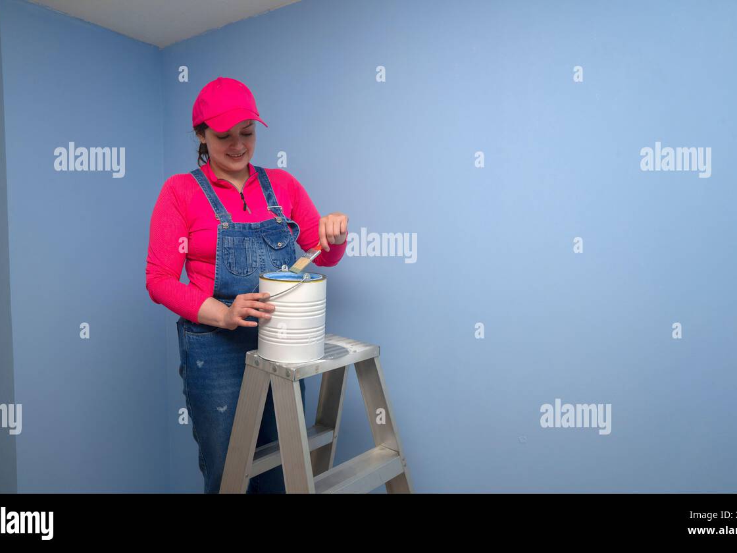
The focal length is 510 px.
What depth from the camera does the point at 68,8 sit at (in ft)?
6.19

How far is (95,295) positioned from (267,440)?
1.04m

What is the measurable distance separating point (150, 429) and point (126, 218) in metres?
0.93

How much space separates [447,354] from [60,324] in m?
1.43

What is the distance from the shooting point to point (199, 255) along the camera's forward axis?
1364 mm

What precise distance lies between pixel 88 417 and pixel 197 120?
4.42 ft

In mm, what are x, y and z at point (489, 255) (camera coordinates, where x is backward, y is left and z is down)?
(-1609, -380, -67)

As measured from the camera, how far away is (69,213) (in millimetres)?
1968

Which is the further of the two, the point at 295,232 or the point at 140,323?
the point at 140,323

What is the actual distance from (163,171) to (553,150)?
65.6 inches

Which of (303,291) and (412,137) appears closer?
(303,291)

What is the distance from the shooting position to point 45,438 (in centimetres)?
190

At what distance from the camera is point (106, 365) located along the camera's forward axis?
2.11 m

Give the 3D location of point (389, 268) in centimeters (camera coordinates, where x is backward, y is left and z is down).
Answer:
(-176, -7, -3)

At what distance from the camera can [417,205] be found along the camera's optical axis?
1702 millimetres

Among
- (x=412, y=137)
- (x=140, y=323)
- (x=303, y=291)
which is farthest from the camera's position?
(x=140, y=323)

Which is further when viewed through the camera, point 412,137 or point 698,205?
point 412,137

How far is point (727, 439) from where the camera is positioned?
1.39m

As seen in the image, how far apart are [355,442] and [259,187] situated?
99 cm

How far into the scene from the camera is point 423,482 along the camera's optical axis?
1732 millimetres

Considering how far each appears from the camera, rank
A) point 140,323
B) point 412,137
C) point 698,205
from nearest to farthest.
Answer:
1. point 698,205
2. point 412,137
3. point 140,323

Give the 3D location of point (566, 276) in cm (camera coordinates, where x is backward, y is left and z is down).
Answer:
(-152, -59, 0)
